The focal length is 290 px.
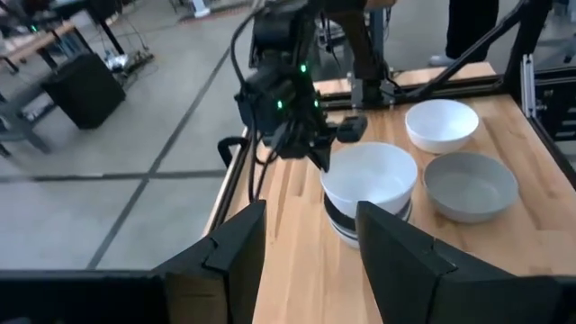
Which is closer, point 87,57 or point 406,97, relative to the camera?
point 406,97

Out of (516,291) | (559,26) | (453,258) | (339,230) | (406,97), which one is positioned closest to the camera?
(516,291)

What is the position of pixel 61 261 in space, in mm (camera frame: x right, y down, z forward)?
(-1516, 645, 1913)

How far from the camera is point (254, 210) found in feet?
0.31

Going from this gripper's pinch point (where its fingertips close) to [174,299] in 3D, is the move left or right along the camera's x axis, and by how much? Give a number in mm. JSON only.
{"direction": "left", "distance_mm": 25}

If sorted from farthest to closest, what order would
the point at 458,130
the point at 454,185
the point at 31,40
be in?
the point at 31,40 → the point at 458,130 → the point at 454,185

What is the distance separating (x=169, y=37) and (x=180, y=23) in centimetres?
54.6

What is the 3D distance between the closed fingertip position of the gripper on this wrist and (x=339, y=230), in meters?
0.45

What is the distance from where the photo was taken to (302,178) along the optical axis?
29.36 inches

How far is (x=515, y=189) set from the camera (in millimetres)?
523

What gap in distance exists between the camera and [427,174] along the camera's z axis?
609 mm

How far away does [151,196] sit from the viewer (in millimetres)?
2178

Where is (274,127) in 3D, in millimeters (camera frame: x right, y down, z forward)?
(-22, -53, 416)

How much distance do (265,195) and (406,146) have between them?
382 millimetres

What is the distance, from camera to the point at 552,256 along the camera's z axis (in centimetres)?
48.9

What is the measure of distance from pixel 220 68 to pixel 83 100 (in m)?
1.49

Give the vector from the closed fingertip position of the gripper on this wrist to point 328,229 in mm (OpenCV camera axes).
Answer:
(72, 121, 515)

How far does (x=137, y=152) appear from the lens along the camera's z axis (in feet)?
8.69

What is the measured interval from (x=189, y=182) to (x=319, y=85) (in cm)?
150.3

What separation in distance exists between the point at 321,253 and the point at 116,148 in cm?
279.1

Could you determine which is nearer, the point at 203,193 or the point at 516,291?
the point at 516,291

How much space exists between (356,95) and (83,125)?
3325mm

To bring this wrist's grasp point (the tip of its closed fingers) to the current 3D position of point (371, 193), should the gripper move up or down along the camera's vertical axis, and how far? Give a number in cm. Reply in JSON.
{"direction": "down", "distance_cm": 3.2}

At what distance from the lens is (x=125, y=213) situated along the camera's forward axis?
6.904ft

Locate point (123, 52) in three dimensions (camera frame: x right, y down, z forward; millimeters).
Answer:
(-2461, -1657, 4277)

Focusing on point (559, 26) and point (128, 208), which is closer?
point (128, 208)

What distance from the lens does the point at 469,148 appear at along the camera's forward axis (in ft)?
2.27
